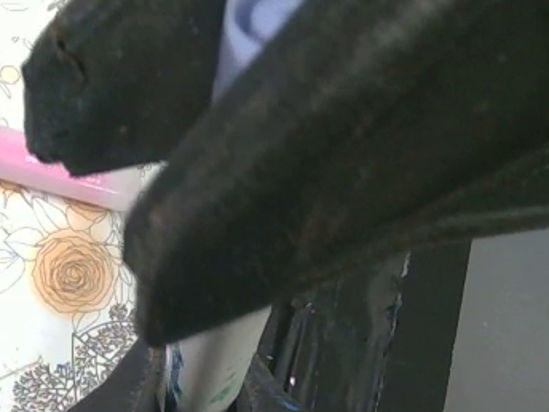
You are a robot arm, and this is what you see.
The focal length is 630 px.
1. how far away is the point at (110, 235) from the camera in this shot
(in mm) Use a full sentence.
From the lens, the point at (110, 235) is about 301 millimeters away.
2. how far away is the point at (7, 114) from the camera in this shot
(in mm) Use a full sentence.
From the lens, the point at (7, 114) is about 285 millimeters away.
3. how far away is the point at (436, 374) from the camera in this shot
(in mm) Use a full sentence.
From the lens, the point at (436, 374) is about 404 millimeters away.
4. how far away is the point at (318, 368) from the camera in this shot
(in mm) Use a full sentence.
From the lens, the point at (318, 368) is about 356 millimeters away.
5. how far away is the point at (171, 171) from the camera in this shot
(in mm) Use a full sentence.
From the lens, the point at (171, 171) is about 42 millimeters away.
